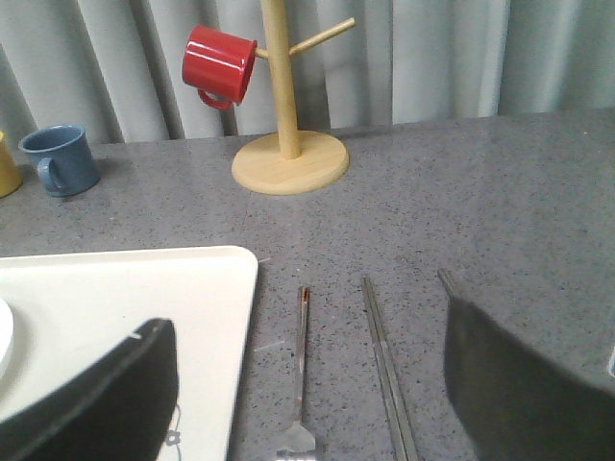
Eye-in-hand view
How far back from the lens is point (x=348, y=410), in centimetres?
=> 32.0 cm
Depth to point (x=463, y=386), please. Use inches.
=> 4.2 in
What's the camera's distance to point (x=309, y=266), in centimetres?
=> 44.2 cm
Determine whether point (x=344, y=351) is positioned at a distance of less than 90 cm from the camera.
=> Yes
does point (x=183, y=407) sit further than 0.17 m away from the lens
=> Yes
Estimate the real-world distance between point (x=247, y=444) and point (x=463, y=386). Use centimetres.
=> 23.9 cm
